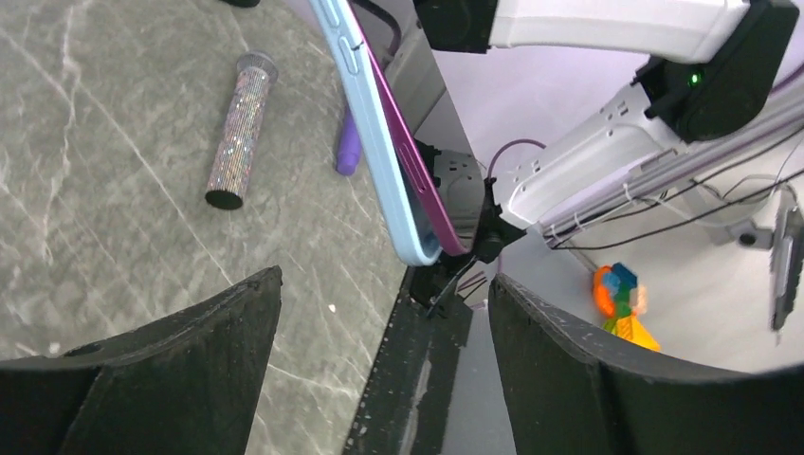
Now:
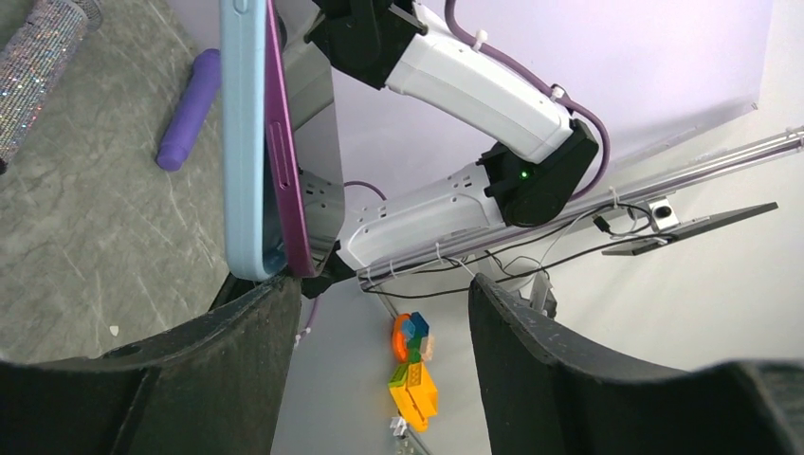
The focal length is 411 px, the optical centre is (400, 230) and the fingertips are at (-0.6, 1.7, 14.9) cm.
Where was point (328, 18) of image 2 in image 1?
[416, 5]
